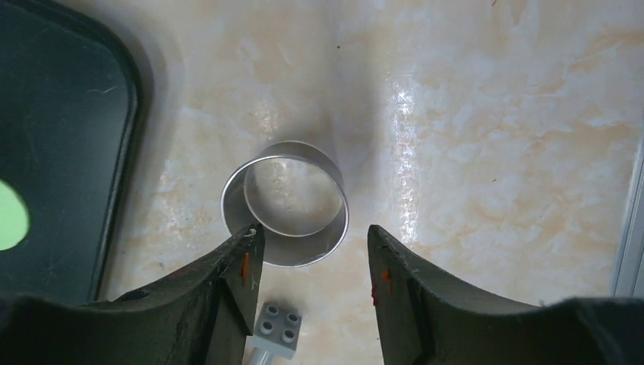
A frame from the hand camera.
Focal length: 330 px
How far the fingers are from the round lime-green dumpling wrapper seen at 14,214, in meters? 0.233
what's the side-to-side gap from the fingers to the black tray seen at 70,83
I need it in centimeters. left: 15.3
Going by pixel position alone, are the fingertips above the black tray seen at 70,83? no
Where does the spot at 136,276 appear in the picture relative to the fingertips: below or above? below
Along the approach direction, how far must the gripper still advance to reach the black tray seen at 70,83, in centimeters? 9.8
